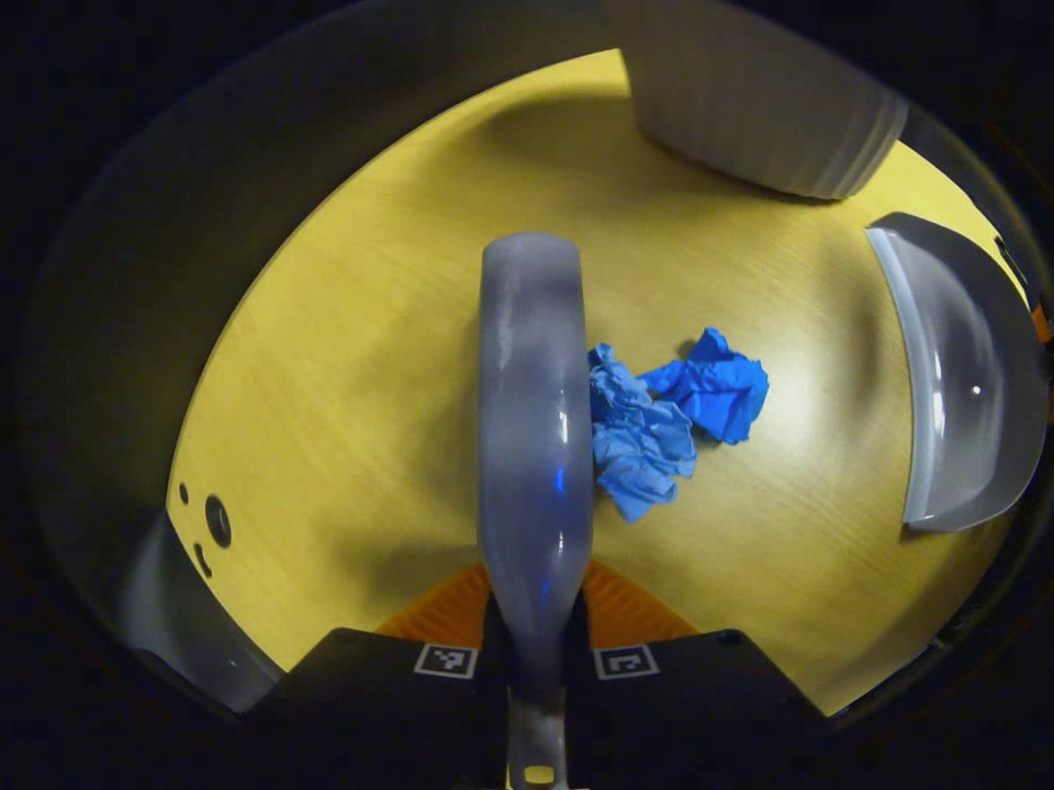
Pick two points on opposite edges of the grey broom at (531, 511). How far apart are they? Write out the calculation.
Actual size: about 3.6 cm
Endpoints: (479, 511), (592, 511)
Size in pixels = 592 - 479 = 113 px
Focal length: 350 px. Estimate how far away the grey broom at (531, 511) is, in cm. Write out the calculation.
Distance = focal length * actual size / size in pixels = 350 * 3.6 / 113 = 11.2 cm
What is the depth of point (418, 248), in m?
0.192
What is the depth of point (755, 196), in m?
0.162
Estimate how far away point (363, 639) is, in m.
0.066
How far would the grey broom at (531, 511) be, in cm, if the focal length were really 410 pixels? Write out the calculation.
Distance = focal length * actual size / size in pixels = 410 * 3.6 / 113 = 13.1 cm
